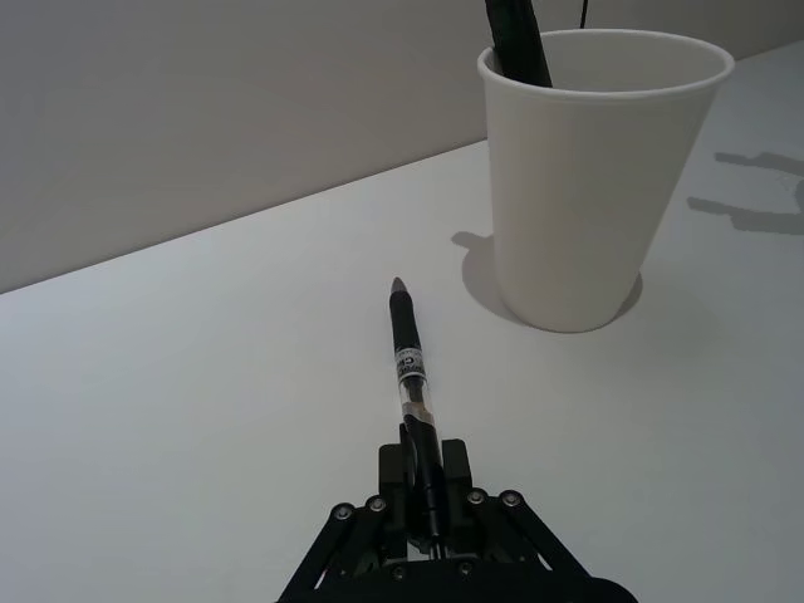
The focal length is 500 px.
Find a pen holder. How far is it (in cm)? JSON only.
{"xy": [583, 187], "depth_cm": 17.5}
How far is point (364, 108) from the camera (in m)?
0.34
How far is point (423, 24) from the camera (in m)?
0.33
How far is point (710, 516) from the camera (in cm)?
16.7
